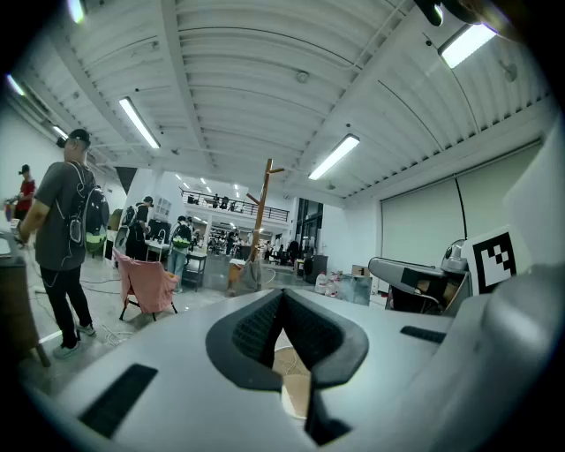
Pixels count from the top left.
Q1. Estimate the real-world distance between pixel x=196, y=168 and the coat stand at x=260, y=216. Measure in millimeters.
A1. 3552 millimeters.

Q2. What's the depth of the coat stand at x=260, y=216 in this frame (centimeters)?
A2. 76.5 centimeters.

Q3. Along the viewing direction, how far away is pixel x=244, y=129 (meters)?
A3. 1.974 meters.

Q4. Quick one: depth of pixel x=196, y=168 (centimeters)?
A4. 311.2 centimeters.

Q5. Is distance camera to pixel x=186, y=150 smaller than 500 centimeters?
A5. Yes.

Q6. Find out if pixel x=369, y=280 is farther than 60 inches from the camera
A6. Yes.

